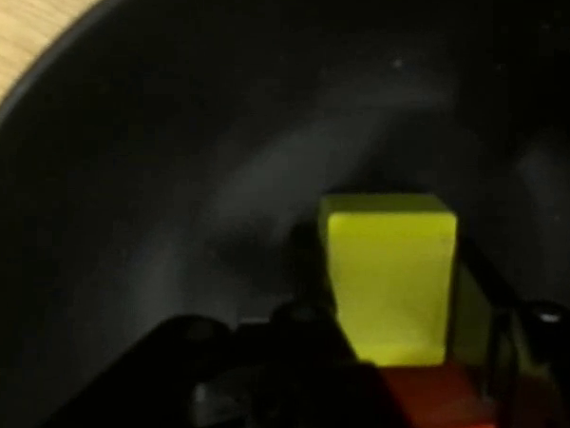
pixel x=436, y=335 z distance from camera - 0.154 m
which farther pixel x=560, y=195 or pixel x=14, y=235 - pixel x=560, y=195
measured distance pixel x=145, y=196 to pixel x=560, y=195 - 0.099 m
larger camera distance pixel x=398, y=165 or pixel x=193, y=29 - pixel x=398, y=165
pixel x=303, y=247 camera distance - 0.174 m
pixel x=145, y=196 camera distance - 0.156 m
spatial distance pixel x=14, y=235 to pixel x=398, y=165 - 0.090 m
